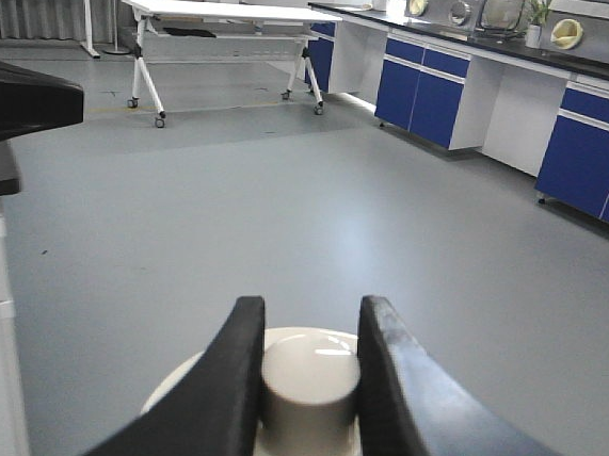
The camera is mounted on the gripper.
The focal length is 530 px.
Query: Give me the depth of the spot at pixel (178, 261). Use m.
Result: Looks like 2.055 meters.
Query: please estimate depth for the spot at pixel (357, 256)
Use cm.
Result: That's 225.1 centimeters.
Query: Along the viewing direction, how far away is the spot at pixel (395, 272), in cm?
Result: 217.3 centimeters or so.
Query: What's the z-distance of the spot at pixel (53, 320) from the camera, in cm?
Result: Depth: 168.2 centimeters.
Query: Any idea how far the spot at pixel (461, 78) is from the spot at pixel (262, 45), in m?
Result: Around 1.511 meters.
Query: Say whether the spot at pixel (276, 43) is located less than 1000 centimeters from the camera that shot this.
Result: yes
